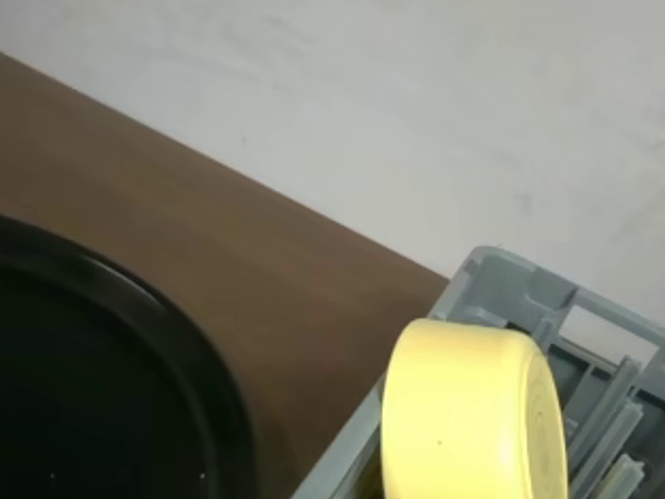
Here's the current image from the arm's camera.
> How far into the scene is the spot at pixel [253, 302], counting from the camera?
Around 49.0 centimeters.
> Quick one: depth of the spot at pixel [343, 79]?
Around 63.1 centimeters.
> Please report the distance between the lens and the spot at pixel [185, 194].
Around 60.7 centimeters.
> For the spot at pixel [243, 158] and the spot at pixel [504, 20], whose distance to the camera is larger?
The spot at pixel [243, 158].
> What's the camera depth reading for the spot at pixel [474, 402]?
Around 24.2 centimeters.
> Distance of the spot at pixel [236, 476] from the lens?
Around 32.2 centimeters.
